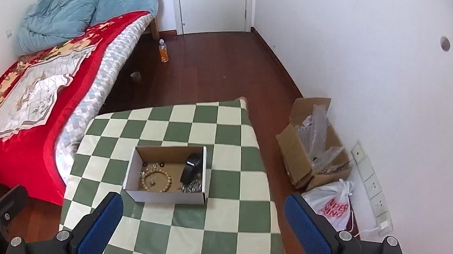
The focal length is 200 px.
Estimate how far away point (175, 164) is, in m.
0.500
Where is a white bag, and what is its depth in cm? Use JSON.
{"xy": [330, 200], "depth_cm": 63.7}
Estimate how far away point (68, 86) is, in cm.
72.4
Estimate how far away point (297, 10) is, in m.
1.003
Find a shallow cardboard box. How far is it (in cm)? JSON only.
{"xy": [173, 156], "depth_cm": 48.1}
